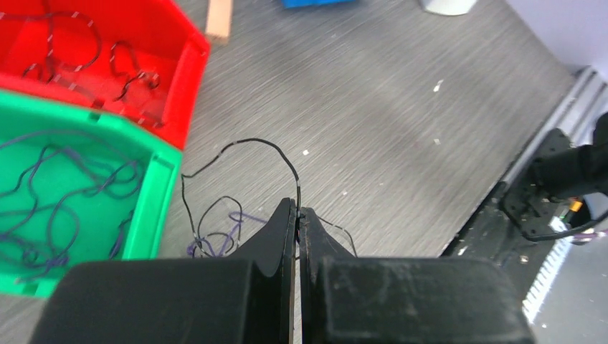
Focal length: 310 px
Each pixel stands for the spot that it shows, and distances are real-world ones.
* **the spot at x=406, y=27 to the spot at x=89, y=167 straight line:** 441 mm
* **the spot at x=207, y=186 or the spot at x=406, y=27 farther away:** the spot at x=406, y=27
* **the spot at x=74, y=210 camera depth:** 259 mm
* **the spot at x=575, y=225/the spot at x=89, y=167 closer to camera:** the spot at x=89, y=167
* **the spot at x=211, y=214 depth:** 295 mm
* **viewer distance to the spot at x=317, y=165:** 345 mm
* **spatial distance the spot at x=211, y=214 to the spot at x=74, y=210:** 112 mm
